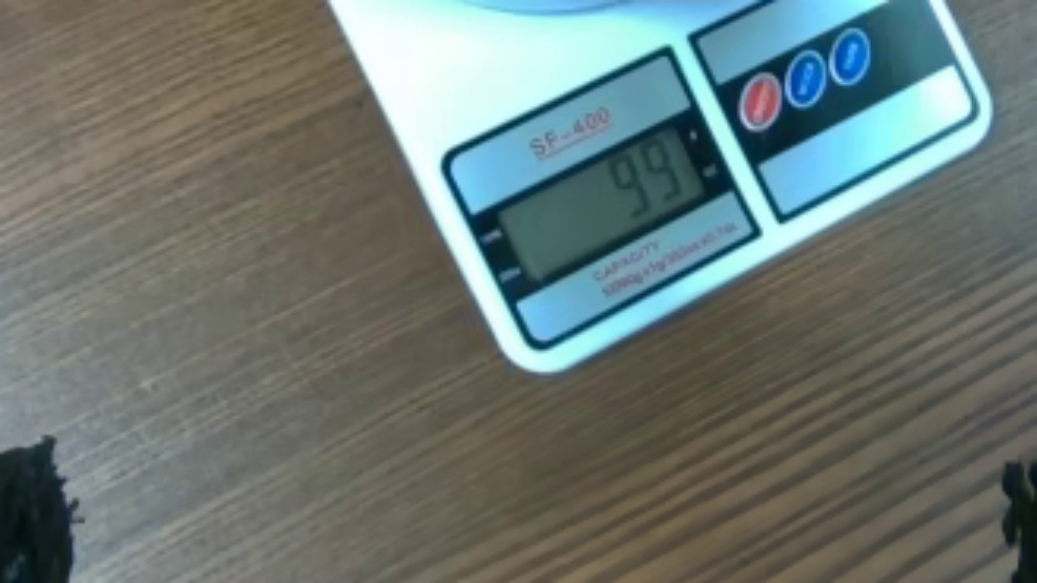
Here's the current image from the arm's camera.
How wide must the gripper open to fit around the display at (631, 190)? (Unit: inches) 0.8 inches.
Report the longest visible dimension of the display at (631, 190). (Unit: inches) 2.0 inches.
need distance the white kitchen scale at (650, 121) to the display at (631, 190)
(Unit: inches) 0.7 inches.
